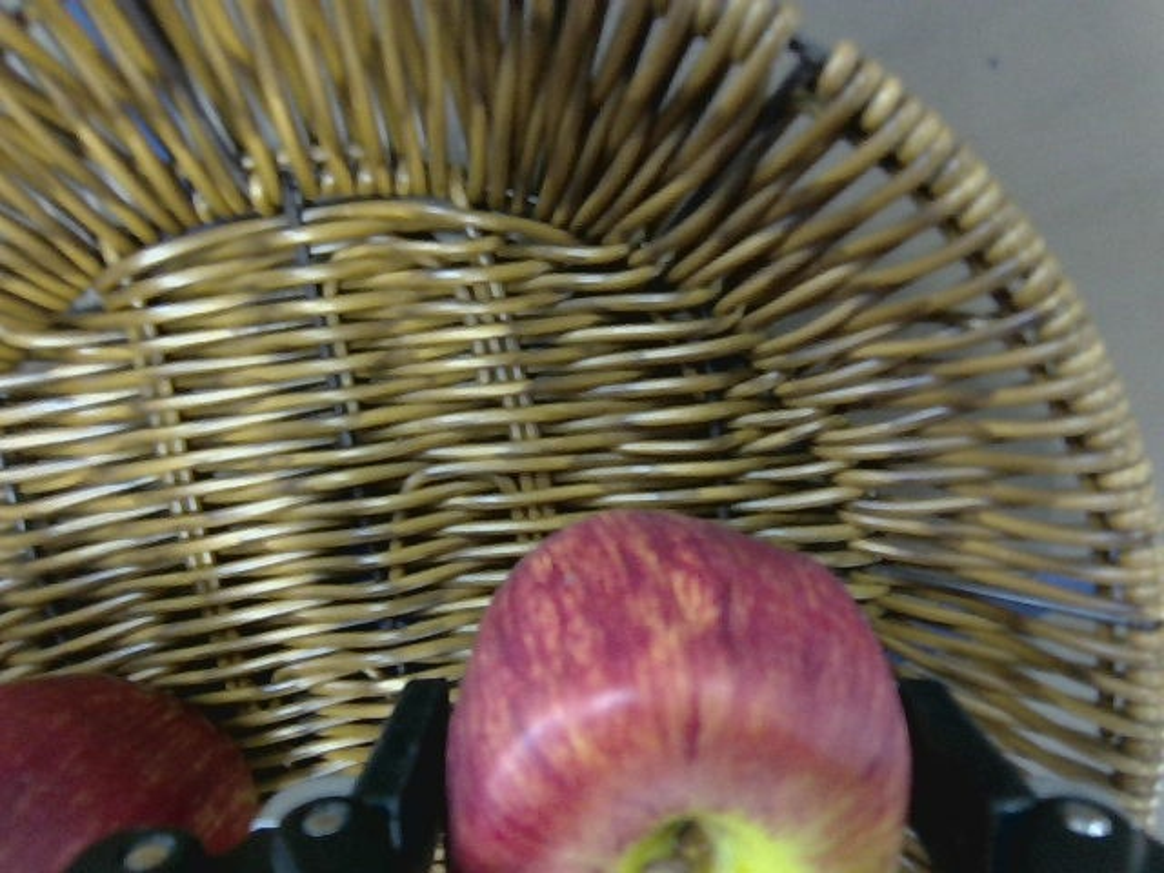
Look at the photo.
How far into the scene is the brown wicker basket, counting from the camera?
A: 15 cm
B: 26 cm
A
